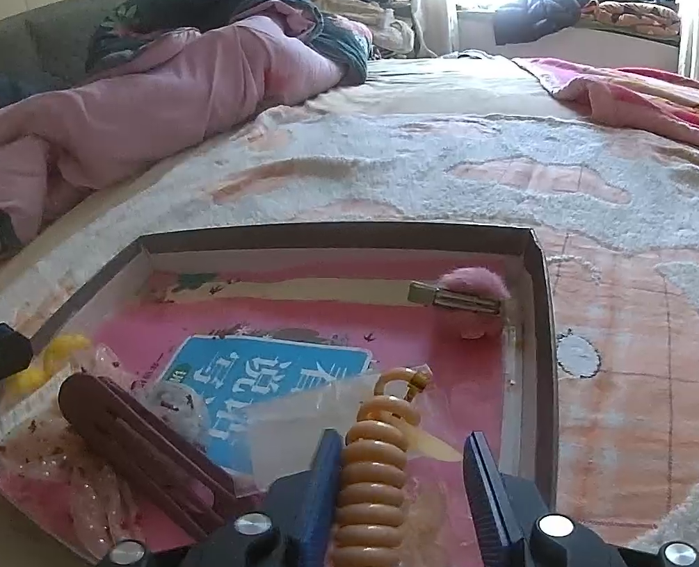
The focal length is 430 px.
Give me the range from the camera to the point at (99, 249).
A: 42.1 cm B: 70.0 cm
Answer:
A: 42.1 cm
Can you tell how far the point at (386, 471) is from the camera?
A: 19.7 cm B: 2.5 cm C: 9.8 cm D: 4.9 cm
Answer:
C: 9.8 cm
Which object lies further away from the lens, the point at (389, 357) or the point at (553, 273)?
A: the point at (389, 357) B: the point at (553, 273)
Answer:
B: the point at (553, 273)
